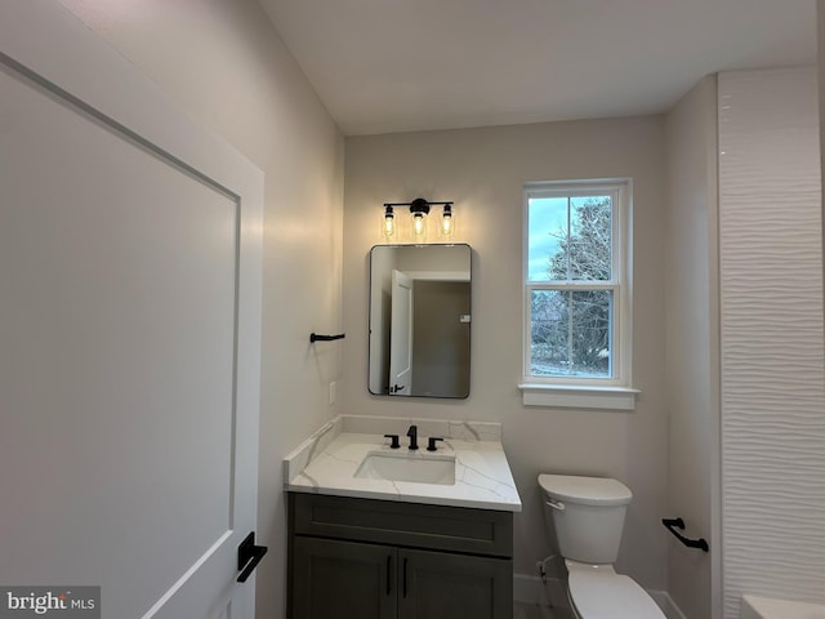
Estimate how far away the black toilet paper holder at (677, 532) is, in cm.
172.1
